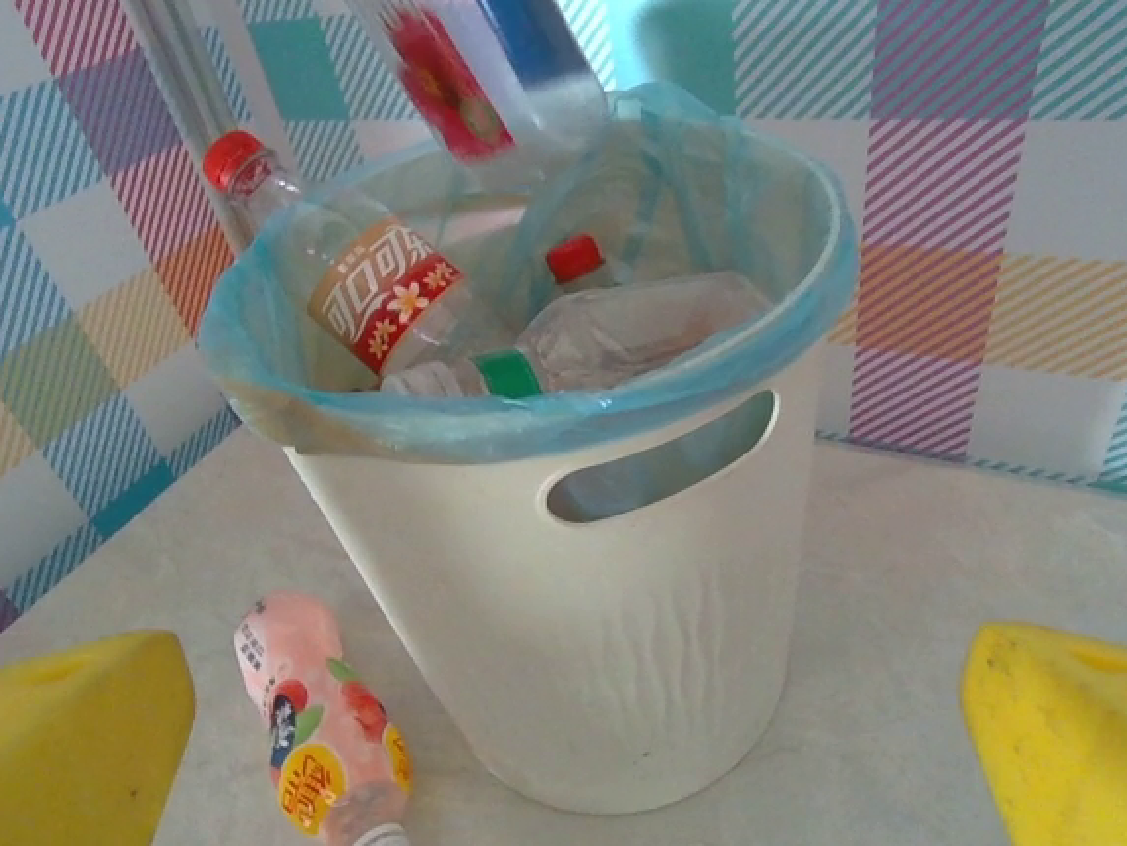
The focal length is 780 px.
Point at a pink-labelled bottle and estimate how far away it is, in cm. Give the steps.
Location: (341, 762)
Edge pixels: (270, 739), (382, 707)
Size in pixels = sqrt((382 - 270)^2 + (739 - 707)^2) = 116 px
True size ≈ 6.2 cm
Distance = focal length * true size / size in pixels = 780 * 6.2 / 116 = 41.7 cm
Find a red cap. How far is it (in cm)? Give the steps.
Location: (577, 256)
Edge pixels: (551, 270), (597, 247)
Size in pixels = sqrt((597 - 551)^2 + (270 - 247)^2) = 51 px
True size ≈ 2.9 cm
Distance = focal length * true size / size in pixels = 780 * 2.9 / 51 = 44.4 cm
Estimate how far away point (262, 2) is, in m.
0.655
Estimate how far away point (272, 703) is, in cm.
45.4
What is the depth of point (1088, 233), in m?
0.471
